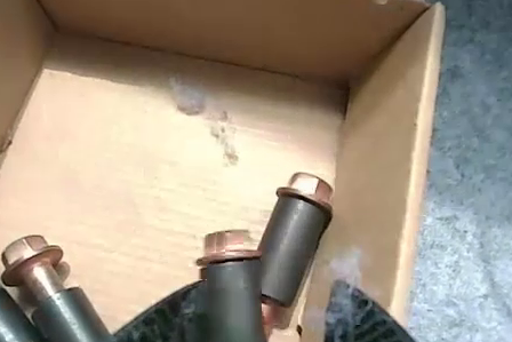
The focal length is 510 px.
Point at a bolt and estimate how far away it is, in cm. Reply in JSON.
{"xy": [31, 260], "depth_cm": 16.7}
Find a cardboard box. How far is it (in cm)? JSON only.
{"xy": [112, 98], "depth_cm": 20.5}
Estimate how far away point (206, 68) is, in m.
0.208
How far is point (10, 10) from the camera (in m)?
0.188
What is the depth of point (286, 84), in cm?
20.6
